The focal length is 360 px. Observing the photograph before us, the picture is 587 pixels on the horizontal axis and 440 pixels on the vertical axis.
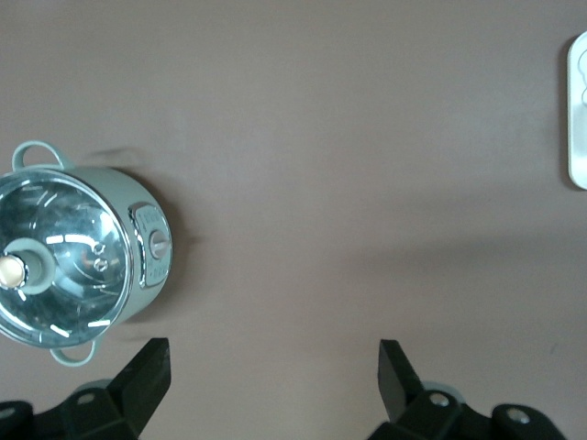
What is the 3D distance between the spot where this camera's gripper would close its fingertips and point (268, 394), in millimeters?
496

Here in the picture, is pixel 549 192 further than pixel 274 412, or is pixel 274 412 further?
pixel 274 412

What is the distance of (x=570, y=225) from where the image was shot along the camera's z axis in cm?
52.8

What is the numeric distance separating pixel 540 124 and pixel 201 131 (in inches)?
19.97

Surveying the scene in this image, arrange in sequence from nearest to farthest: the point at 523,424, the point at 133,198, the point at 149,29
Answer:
the point at 523,424 < the point at 133,198 < the point at 149,29

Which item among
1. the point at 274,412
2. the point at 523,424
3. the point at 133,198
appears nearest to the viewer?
the point at 523,424

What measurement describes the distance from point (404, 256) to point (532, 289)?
0.662ft

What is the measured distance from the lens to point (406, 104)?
1.726 ft

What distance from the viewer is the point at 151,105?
1.830 feet

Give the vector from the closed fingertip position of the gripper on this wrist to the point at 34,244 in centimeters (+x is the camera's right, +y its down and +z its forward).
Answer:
(-30.9, -3.8, 26.4)

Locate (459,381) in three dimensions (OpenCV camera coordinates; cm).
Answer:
(26.4, 25.6, 57.1)

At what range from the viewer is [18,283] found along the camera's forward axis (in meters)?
0.418

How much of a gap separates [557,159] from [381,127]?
10.31 inches

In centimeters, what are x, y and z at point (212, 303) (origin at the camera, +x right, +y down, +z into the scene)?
(-14.0, 13.3, 59.1)

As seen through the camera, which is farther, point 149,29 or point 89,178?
point 149,29

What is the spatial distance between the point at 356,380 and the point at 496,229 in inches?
12.92

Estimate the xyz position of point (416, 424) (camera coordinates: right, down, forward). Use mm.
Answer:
(31, 52, 91)

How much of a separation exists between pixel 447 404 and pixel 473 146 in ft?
1.662

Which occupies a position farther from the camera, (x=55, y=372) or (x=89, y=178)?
(x=55, y=372)

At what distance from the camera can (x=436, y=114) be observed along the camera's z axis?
20.65 inches

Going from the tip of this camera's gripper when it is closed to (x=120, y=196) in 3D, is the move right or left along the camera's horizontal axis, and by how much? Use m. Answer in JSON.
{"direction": "left", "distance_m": 0.226}

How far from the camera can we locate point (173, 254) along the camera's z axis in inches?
23.06

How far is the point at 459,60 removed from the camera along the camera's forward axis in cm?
51.3

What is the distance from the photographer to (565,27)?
49.6cm

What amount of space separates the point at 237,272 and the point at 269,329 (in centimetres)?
10.9

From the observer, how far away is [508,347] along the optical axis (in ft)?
1.830

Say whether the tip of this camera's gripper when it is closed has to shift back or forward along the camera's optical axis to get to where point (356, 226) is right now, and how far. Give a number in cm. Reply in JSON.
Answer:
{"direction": "forward", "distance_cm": 39.1}
